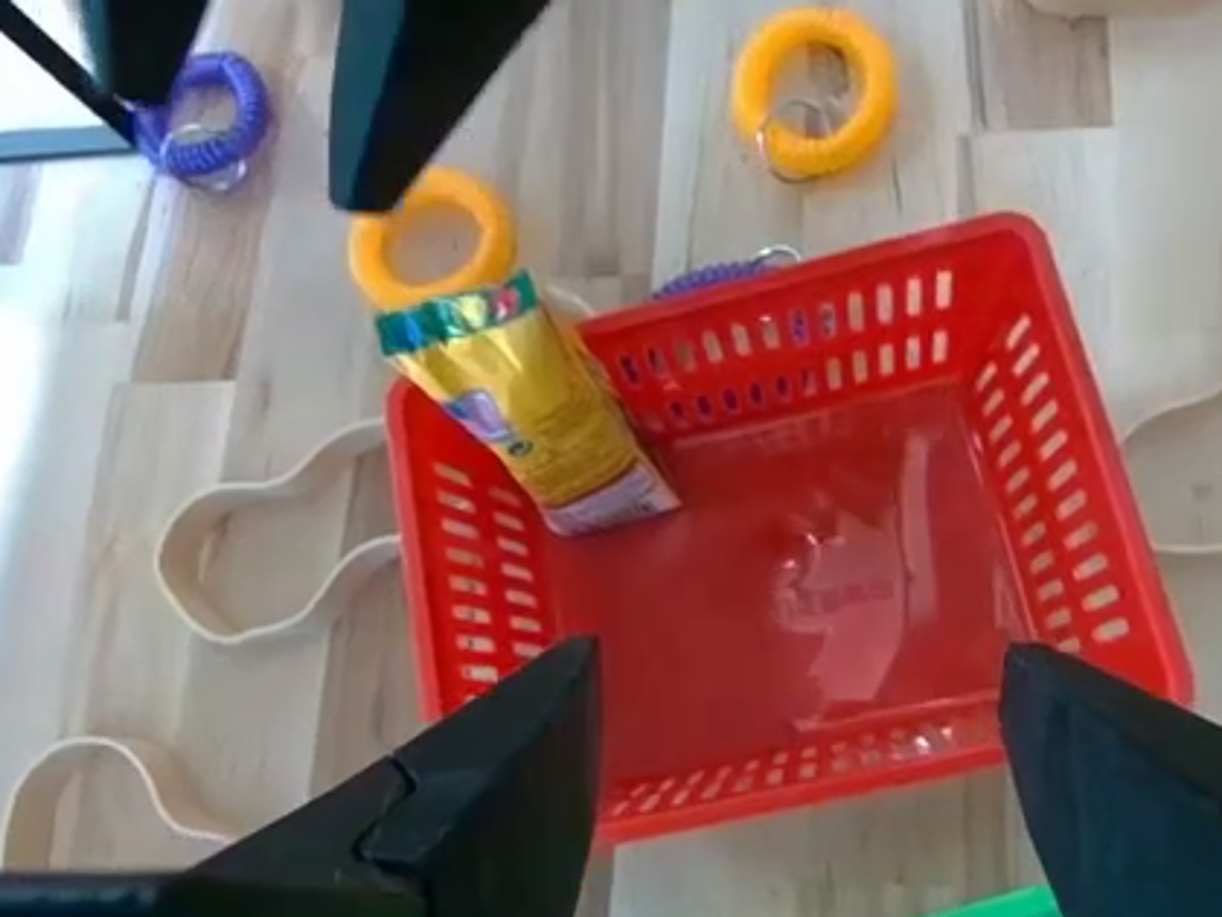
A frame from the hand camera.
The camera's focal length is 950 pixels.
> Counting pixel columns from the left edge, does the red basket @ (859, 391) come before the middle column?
no
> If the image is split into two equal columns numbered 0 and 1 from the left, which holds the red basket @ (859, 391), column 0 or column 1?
column 1
